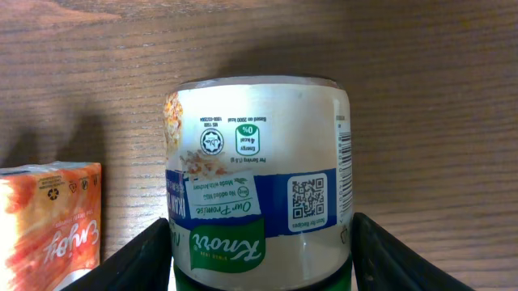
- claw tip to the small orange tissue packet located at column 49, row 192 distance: 83 millimeters
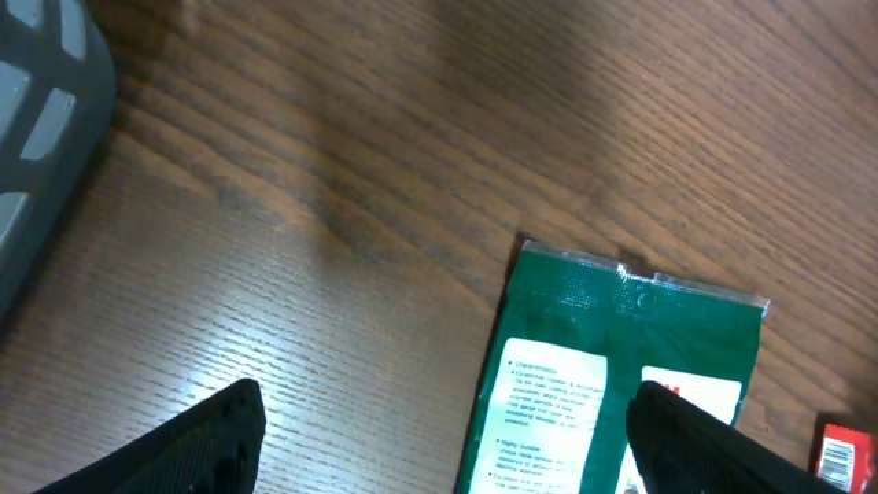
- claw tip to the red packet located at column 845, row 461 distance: 298 millimeters
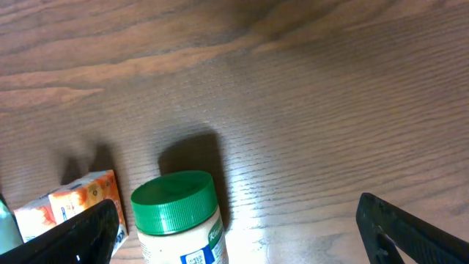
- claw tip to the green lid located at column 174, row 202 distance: 79 millimeters
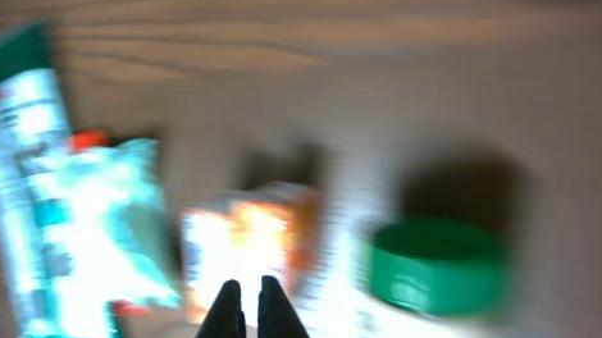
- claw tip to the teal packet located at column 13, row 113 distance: 330 millimeters
